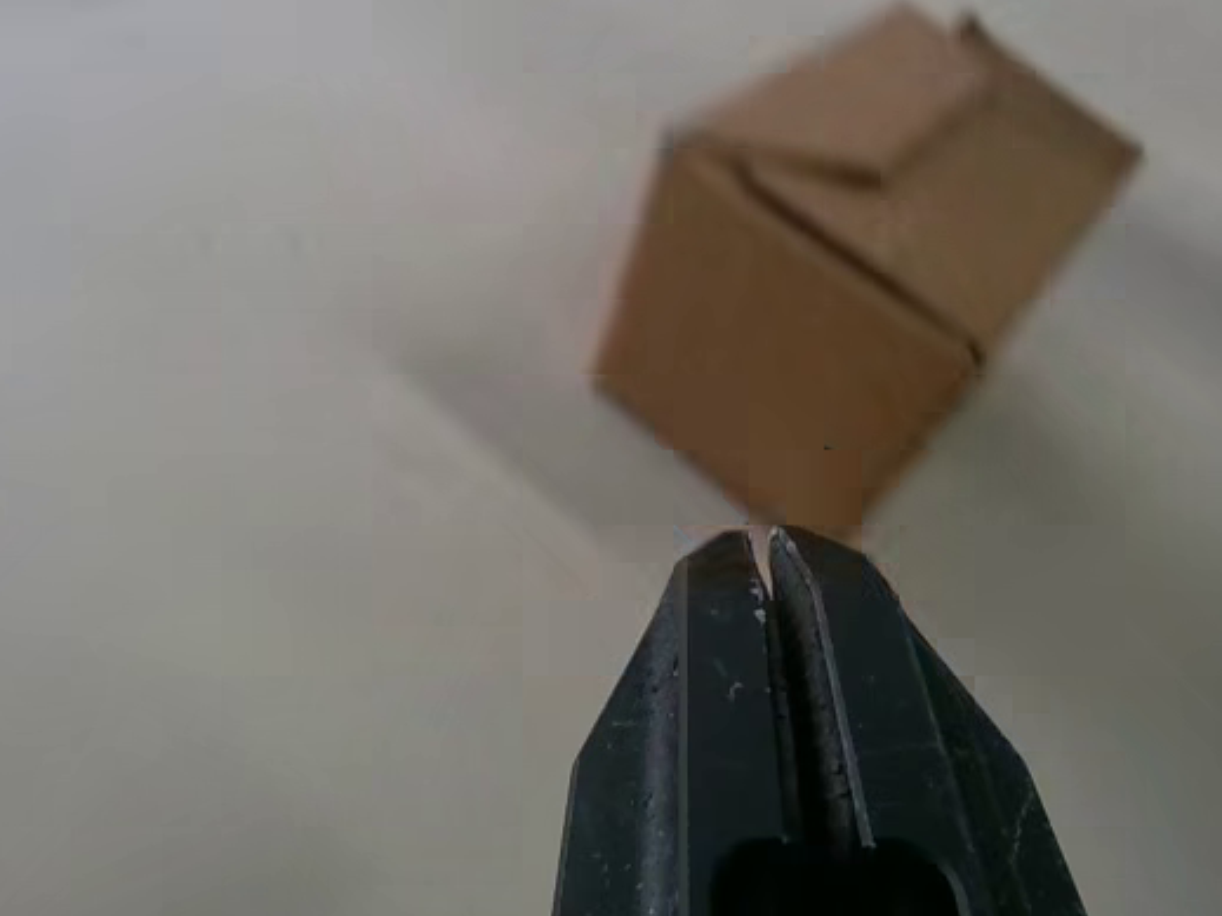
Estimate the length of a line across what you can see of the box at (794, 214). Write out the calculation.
Real size ~ 6.4 cm
Endpoints: (685, 129), (986, 363)
Apparent size = sqrt((986 - 685)**2 + (363 - 129)**2) = 381 px
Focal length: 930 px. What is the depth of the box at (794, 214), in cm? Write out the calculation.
Depth = focal length * real size / apparent size = 930 * 6.4 / 381 = 15.6 cm
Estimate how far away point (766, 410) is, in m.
0.18
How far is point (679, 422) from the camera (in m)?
0.19
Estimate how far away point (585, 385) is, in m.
0.20
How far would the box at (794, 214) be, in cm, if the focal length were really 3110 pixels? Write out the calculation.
Depth = focal length * real size / apparent size = 3110 * 6.4 / 381 = 52.2 cm
